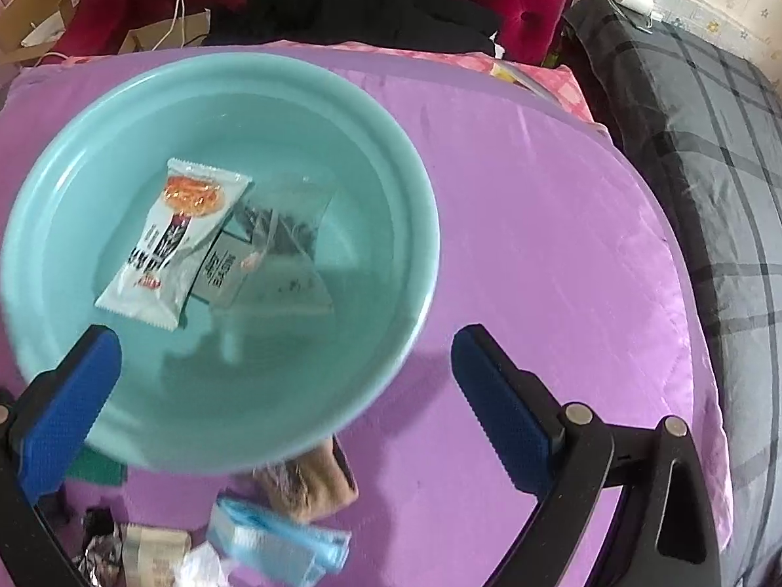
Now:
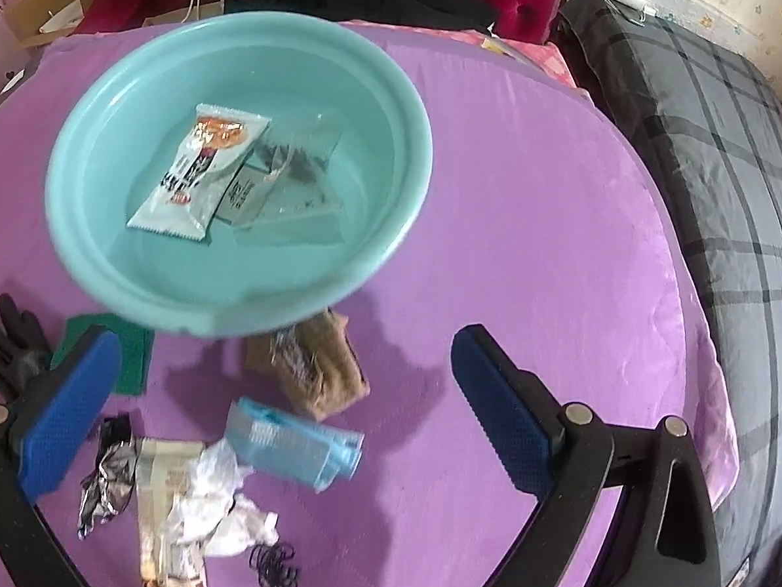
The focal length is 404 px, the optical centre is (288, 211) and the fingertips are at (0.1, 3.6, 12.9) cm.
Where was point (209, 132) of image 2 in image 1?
[181, 196]
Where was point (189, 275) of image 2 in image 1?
[163, 365]
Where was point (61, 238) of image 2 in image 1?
[18, 333]
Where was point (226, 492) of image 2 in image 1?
out of view
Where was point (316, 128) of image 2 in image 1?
[303, 188]
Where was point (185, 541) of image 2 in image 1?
out of view
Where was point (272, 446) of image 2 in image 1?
[256, 549]
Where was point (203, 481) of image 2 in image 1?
[187, 580]
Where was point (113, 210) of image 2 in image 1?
[79, 287]
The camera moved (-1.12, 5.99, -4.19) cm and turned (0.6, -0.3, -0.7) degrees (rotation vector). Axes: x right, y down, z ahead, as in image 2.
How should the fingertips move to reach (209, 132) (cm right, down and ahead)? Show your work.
Same point in image 1: (181, 196)
Lens distortion: small
Without the rotation = (181, 196) rotated by (-0.6, 0.3, 0.7) degrees = (183, 199)
Disparity in y = 199 - 132 = 67 px
Pixels from centre = 199 - 211 = -12 px
Depth = (focal length * move down - pixels from centre * move ahead) / disparity = (404 * 5.99 - (-12) * (-4.19)) / 67 = (2419.96 - 50.28) / 67 = 2369.68 / 67 = 35.4 cm
Right of the camera ≈ -7.1 cm
Down from the camera ≈ -7.1 cm
From the fingertips = (right, down, depth) - fingertips = (-7.1, -7.1, 35.4) - (0.1, 3.6, 12.9) = (-7.2, -10.7, 22.5) cm
Between the fingers? no
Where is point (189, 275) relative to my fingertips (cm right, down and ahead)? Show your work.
Same point in image 1: (163, 365)
Lens distortion: too large to triangulate
Depth by eye ≈ 30.5 cm
Right of the camera ≈ -7.8 cm
Down from the camera ≈ 5.0 cm
From the fingertips = (right, down, depth) - fingertips = (-7.8, 5.0, 30.5) - (0.1, 3.6, 12.9) = (-7.9, 1.4, 17.6) cm
Between the fingers? no
